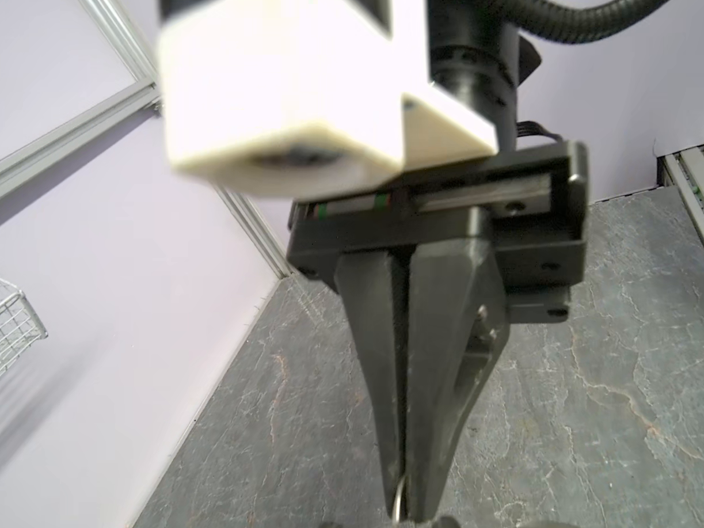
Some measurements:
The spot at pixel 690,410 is 0.000m above the table.
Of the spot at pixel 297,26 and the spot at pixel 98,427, the spot at pixel 297,26 is higher.
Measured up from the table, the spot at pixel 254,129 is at 0.349m.
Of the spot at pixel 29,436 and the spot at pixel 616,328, the spot at pixel 29,436 is higher.
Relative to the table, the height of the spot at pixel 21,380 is 0.206m.
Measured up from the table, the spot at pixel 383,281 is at 0.291m.
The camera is 0.357m above the table.
